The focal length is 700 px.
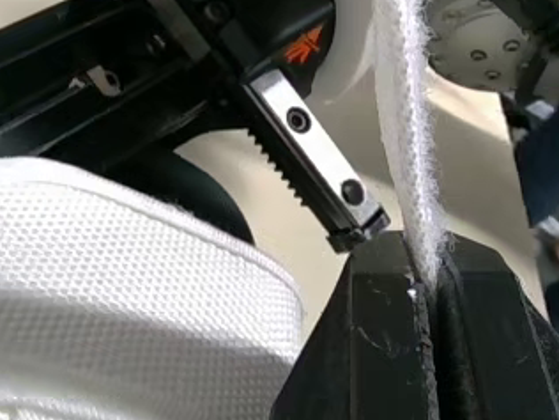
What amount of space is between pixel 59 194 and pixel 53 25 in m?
0.06

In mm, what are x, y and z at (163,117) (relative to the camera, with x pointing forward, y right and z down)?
(150, -24, -19)

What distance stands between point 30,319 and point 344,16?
0.317 ft

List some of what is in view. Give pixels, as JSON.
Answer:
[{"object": "strap", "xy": [388, 41]}]

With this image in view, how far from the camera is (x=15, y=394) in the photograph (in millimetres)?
93

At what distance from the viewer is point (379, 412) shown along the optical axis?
60mm

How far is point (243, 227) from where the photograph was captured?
0.527 feet

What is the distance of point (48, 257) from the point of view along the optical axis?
0.10 metres

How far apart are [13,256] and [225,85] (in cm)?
6.6

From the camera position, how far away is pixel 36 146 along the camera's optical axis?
13.3 centimetres

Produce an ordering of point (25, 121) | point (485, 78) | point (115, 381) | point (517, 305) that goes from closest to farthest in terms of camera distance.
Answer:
point (517, 305), point (115, 381), point (25, 121), point (485, 78)

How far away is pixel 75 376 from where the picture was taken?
95 millimetres

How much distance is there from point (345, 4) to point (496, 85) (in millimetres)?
108

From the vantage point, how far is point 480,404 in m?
0.06

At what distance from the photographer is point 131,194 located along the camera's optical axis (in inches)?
4.28

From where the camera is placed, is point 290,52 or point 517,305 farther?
point 290,52

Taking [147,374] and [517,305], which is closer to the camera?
[517,305]

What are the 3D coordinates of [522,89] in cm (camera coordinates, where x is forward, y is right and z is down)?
(23.7, 8.5, -4.2)
